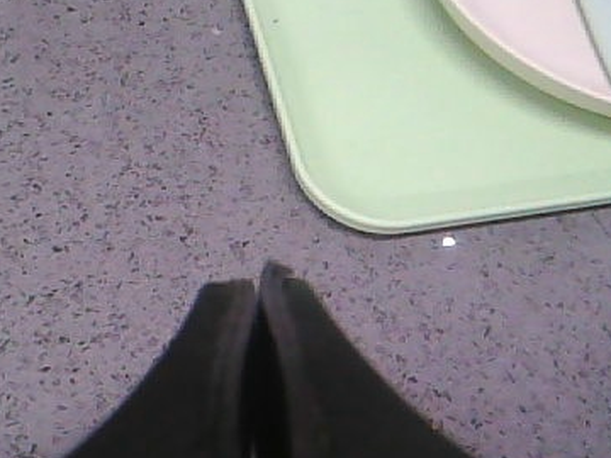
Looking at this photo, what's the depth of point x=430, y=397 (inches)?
11.4 inches

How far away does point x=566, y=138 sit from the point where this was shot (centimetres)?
35.6 centimetres

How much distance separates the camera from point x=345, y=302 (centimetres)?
30.3 centimetres

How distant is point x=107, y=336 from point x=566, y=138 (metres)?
0.205 metres

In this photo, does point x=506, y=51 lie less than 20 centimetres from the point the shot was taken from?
nope

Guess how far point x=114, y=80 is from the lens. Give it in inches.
13.2 inches

